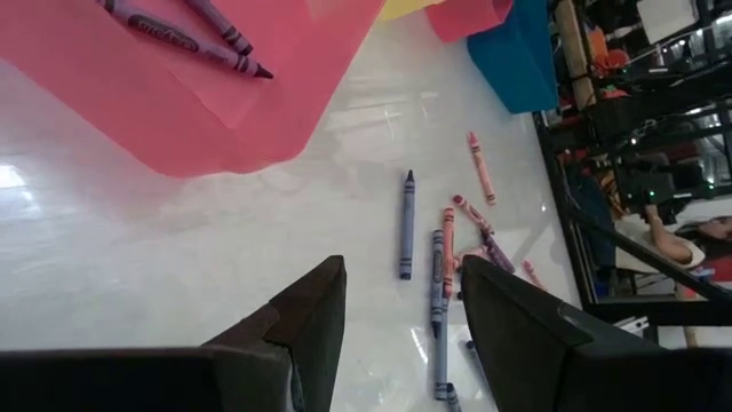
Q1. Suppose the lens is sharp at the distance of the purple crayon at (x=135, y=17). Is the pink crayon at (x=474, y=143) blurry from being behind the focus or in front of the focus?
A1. behind the focus

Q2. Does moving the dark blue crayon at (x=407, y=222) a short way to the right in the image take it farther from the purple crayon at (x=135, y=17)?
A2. yes

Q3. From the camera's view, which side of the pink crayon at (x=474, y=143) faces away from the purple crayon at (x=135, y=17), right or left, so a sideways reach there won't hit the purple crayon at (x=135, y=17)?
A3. right

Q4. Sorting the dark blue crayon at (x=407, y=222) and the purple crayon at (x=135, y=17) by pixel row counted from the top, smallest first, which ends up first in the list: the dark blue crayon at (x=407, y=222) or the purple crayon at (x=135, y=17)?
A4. the purple crayon

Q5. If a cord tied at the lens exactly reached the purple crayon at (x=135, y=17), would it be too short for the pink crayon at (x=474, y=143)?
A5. yes

